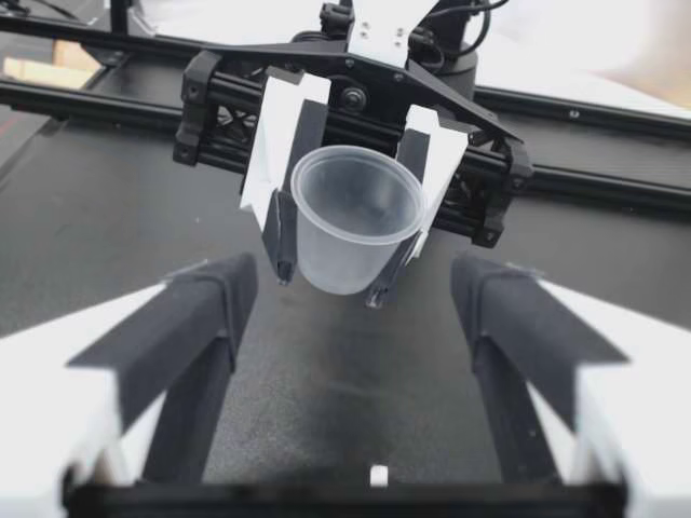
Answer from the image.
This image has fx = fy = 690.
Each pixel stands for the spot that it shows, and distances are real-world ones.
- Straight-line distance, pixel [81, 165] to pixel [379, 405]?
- 34.7 cm
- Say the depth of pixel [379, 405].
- 41.2 cm
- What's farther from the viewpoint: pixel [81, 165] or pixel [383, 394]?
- pixel [81, 165]
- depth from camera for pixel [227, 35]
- 80.9 cm
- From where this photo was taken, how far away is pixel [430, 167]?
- 25.4 cm
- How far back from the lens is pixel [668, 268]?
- 58.2 cm
